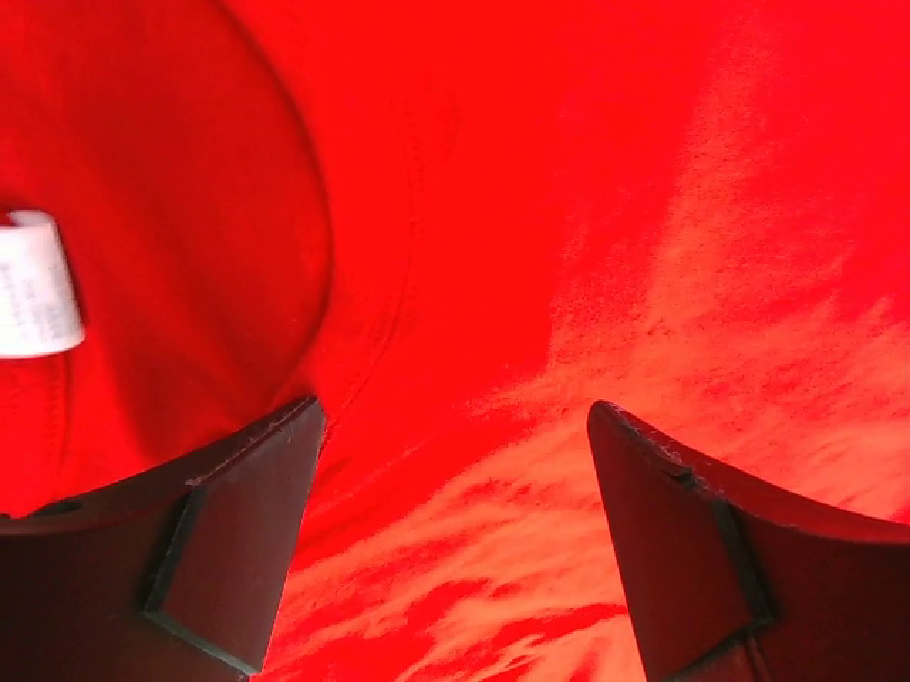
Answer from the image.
| the small white label seen at (39, 311) left/right of gripper | left |
| TCP to the red cloth seen at (636, 205) along tool axis (cm) | 5 |
| the red cloth seen at (636, 205) lateral side | right |
